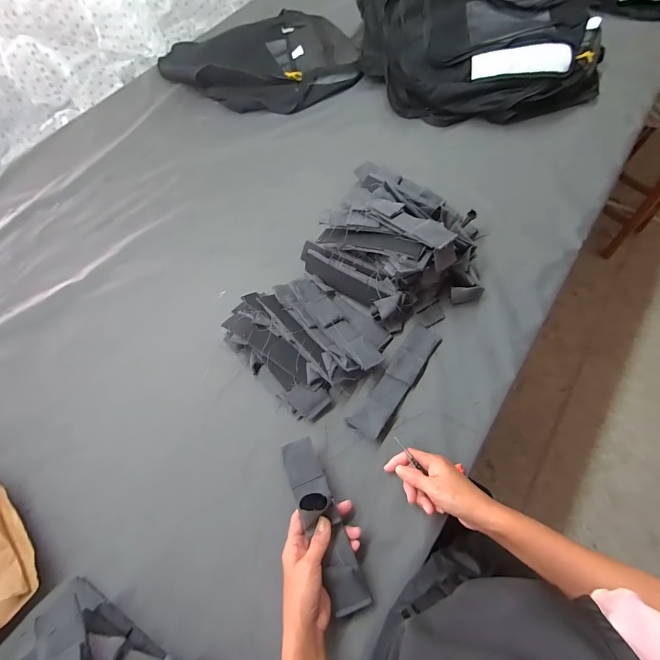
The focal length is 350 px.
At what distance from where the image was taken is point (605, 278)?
144.1 cm

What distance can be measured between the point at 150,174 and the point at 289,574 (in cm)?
86.1

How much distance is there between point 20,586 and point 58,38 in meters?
1.682

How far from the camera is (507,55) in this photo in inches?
31.23

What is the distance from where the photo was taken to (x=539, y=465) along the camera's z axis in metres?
1.157

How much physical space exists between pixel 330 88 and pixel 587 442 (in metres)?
1.418

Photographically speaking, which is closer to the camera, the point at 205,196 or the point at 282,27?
the point at 205,196

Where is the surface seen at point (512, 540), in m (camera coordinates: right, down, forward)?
(0.199, 0.230, 0.379)

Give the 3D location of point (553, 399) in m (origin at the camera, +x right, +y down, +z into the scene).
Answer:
(0.805, 0.250, 1.245)

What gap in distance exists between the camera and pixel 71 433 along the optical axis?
0.556 m

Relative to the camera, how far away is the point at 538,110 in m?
0.811

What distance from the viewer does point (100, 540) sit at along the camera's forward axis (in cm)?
50.3

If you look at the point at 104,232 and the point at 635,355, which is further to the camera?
the point at 635,355

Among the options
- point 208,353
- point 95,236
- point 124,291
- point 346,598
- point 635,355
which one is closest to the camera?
point 346,598

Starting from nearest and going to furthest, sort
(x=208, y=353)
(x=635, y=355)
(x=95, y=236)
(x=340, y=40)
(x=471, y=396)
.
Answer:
(x=471, y=396)
(x=208, y=353)
(x=95, y=236)
(x=340, y=40)
(x=635, y=355)

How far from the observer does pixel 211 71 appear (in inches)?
35.11

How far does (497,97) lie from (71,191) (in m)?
1.029

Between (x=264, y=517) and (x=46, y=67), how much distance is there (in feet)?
4.713

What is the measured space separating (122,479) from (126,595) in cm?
15.2

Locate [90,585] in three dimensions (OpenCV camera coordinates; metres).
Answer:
(-0.315, 0.337, 0.463)

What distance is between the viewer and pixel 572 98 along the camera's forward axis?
2.662 feet

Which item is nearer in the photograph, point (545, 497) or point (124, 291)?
point (124, 291)

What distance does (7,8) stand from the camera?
1.186 meters
